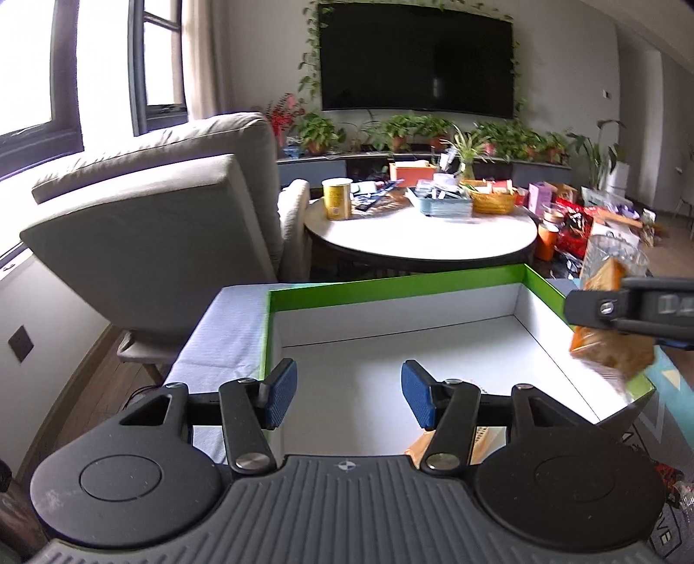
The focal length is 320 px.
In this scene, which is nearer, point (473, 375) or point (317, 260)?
point (473, 375)

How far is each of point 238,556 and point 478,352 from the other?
12.05 inches

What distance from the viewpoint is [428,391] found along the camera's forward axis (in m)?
0.107

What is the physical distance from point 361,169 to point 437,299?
2.142 m

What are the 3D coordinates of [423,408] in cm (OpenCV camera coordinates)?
(2.8, 4.2, 10.8)

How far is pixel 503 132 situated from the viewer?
217.2 cm

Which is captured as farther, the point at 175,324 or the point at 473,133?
the point at 473,133

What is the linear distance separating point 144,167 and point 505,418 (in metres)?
0.619

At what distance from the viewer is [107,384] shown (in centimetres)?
92.4

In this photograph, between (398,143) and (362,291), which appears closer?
(362,291)

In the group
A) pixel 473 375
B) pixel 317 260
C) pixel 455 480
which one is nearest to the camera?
pixel 455 480

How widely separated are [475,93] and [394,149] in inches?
34.46

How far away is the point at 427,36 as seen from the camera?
186.3cm

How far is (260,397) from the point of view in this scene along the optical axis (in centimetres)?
10.1

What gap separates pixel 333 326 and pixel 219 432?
0.147 metres

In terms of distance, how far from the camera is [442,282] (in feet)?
1.022

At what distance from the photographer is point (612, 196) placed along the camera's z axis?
2111mm

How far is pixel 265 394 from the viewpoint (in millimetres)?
103

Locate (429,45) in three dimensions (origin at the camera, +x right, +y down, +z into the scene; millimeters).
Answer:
(634, -1877, 1903)

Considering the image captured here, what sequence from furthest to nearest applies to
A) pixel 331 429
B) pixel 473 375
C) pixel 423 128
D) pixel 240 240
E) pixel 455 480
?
pixel 423 128 > pixel 240 240 > pixel 473 375 > pixel 331 429 > pixel 455 480

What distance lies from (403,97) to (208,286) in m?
2.226

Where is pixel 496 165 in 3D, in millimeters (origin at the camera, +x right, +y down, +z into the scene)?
(1199, -1003, 2265)

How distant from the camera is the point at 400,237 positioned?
2.662 feet
